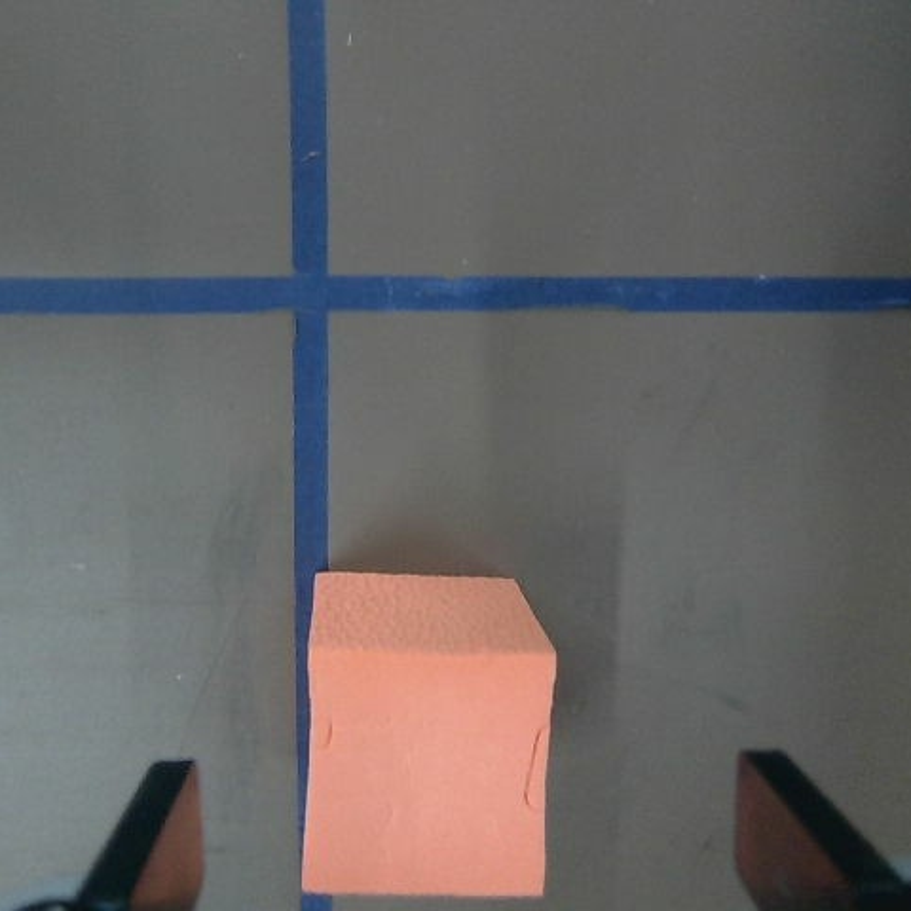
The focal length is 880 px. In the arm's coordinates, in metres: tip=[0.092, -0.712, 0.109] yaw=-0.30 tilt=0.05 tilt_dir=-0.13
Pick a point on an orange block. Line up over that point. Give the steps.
Orange block: at (433, 669)
Where the gripper would land: (441, 686)
Error right in the image ≈ -0.001 m
Error up in the image ≈ 0.004 m
Image right, in the arm's axes = (cos(yaw), sin(yaw)) = (cos(-0.30), sin(-0.30)) = (0.955, -0.296)
Image up, in the arm's axes = (-sin(yaw), cos(yaw)) = (0.296, 0.955)
Move = error right * image right + error up * image up = -0.001 * (0.955, -0.296) + 0.004 * (0.296, 0.955) = (0.000, 0.004) m
Target = tip + move = (0.092, -0.712) + (0.000, 0.004) = (0.092, -0.708) m
Length of the move = sqrt(0.000^2 + 0.004^2) = 0.004 m
Lined up to begin with (within 0.02 m)? 0.004 < 0.02, so yes
